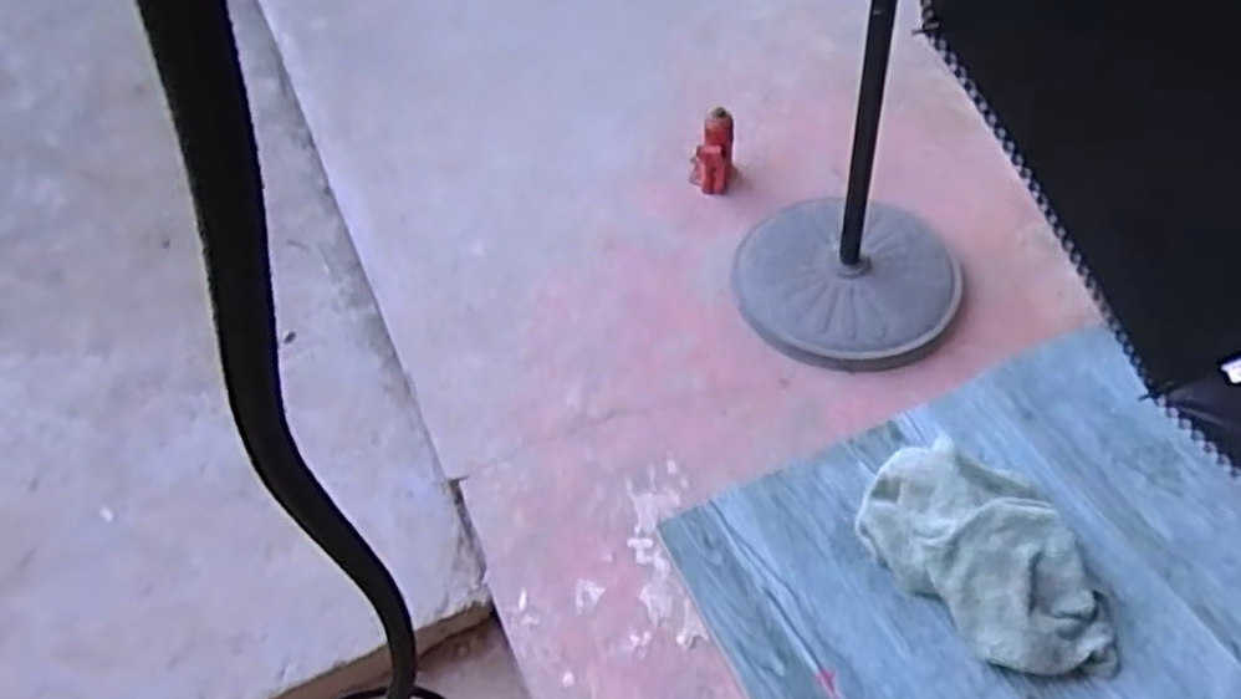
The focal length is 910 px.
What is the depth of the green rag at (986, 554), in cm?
73.4
